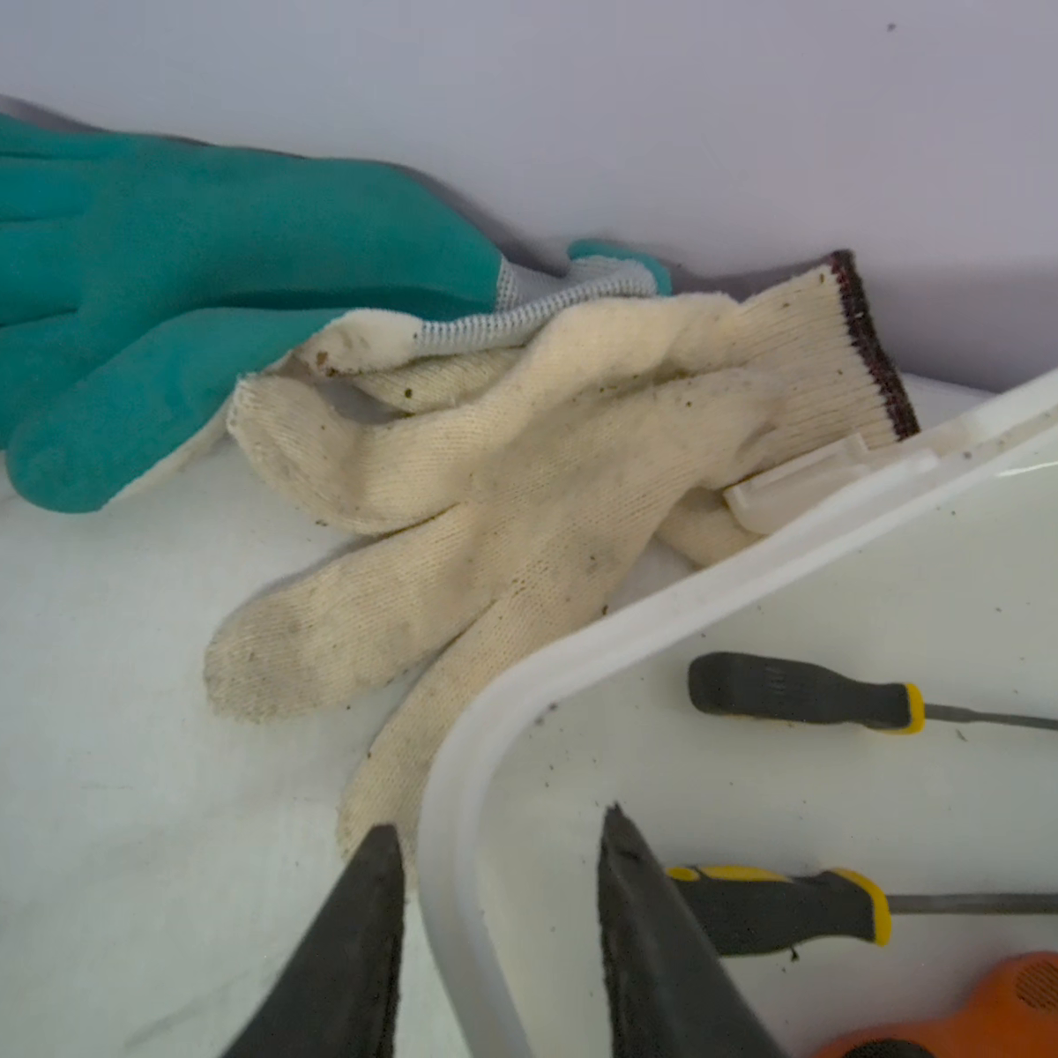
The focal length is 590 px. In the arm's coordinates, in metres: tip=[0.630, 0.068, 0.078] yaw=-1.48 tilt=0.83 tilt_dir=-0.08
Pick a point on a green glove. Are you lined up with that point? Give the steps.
Green glove: at (97, 276)
Spot straight below the gripper: (453, 819)
Gap right in the image ≈ -0.097 m
Gap up in the image ≈ 0.118 m
Image right, in the arm's axes = (cos(yaw), sin(yaw)) = (cos(-1.48), sin(-1.48)) = (0.091, -0.996)
Image up, in the arm's axes = (-sin(yaw), cos(yaw)) = (0.996, 0.091)
Move = gap right × image right + gap up × image up = -0.097 × (0.091, -0.996) + 0.118 × (0.996, 0.091) = (0.109, 0.107) m
New position = tip + move = (0.630, 0.068) + (0.109, 0.107) = (0.739, 0.175) m
Length of the move = √(0.109² + 0.107²) = 0.153 m
Lined up (within 0.02 m)? 0.153 ≥ 0.02, so no
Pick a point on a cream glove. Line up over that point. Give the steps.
Cream glove: at (510, 495)
Spot straight below the gripper: (453, 819)
Gap right in the image ≈ 0.011 m
Gap up in the image ≈ 0.076 m
Image right, in the arm's axes = (cos(yaw), sin(yaw)) = (cos(-1.48), sin(-1.48)) = (0.091, -0.996)
Image up, in the arm's axes = (-sin(yaw), cos(yaw)) = (0.996, 0.091)
Move = gap right × image right + gap up × image up = 0.011 × (0.091, -0.996) + 0.076 × (0.996, 0.091) = (0.077, -0.004) m
New position = tip + move = (0.630, 0.068) + (0.077, -0.004) = (0.707, 0.064) m
Length of the move = √(0.077² + (-0.004)²) = 0.077 m
Lined up already (within 0.02 m)? 0.077 ≥ 0.02, so no
